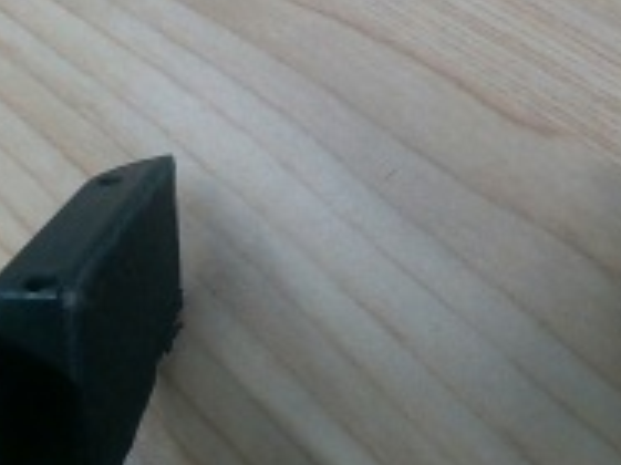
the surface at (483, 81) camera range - 5 in.
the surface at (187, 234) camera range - 4 in.
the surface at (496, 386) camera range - 4 in.
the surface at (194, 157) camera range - 5 in.
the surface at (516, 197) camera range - 4 in.
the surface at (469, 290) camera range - 4 in.
